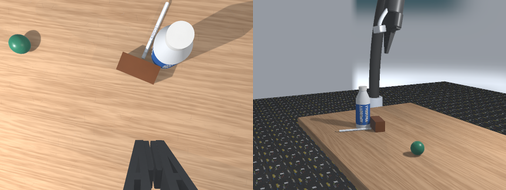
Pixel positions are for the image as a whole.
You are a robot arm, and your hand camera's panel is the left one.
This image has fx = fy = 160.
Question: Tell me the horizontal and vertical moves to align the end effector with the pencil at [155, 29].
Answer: 4.6 cm to the right / 5.1 cm up.

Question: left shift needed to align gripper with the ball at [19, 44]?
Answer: Yes.

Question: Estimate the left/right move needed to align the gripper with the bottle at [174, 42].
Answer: 4.2 cm to the right.

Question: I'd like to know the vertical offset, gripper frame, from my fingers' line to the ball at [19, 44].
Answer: 2.4 cm up.

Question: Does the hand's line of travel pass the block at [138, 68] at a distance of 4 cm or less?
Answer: Yes.

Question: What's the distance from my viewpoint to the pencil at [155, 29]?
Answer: ~31.9 cm.

